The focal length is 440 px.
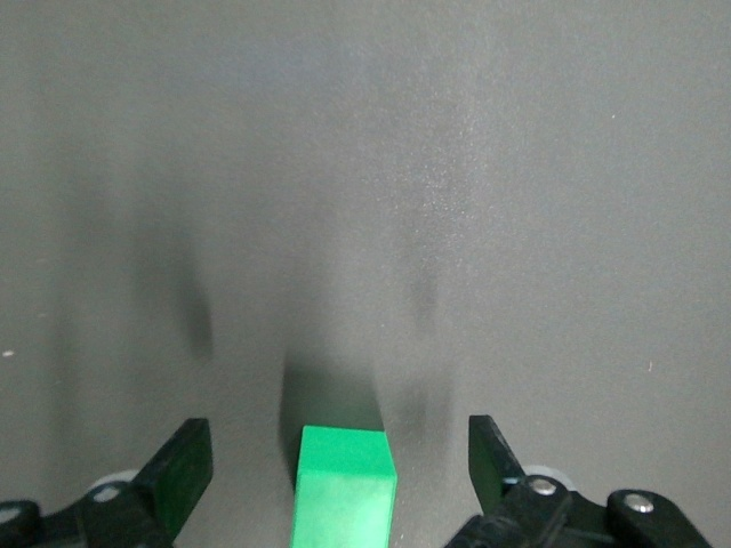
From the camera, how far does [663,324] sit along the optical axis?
191 mm

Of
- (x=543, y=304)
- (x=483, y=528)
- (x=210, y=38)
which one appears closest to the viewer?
(x=483, y=528)

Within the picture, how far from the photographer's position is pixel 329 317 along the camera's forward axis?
17.8 cm

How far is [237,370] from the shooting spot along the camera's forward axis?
177 millimetres

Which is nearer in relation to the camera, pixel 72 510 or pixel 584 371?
pixel 72 510

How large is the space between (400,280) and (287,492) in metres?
0.100

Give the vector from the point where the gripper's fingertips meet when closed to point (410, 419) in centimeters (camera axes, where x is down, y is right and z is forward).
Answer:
(-0.3, 2.8, 2.1)

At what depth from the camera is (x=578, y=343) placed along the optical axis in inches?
7.44

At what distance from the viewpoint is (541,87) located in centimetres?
17.4

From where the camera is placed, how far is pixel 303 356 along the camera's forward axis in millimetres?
179

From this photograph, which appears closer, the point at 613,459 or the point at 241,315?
the point at 241,315

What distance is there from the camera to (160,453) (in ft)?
0.412

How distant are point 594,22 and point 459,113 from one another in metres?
0.064

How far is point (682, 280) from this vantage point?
18.9 cm

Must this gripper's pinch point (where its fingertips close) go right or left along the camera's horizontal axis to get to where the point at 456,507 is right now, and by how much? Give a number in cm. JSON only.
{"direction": "right", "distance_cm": 4.8}

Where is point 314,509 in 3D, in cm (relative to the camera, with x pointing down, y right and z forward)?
(7.9, -1.9, 15.1)

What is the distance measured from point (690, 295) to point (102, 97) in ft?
0.815

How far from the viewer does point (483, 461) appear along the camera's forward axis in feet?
0.428

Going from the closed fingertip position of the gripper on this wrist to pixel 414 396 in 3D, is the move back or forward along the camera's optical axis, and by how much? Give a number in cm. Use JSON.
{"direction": "forward", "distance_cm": 2.0}

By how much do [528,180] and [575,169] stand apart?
2.0 cm

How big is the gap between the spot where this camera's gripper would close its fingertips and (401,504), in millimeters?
48

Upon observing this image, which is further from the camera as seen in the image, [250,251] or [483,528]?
[250,251]

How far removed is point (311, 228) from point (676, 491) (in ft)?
0.665

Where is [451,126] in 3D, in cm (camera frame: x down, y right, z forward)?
(-6.0, 3.2, 17.3)

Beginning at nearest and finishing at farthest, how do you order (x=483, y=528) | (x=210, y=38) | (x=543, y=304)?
1. (x=483, y=528)
2. (x=210, y=38)
3. (x=543, y=304)

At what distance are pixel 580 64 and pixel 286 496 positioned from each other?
0.693ft

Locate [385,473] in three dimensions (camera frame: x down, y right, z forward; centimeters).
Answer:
(6.9, 0.6, 15.7)
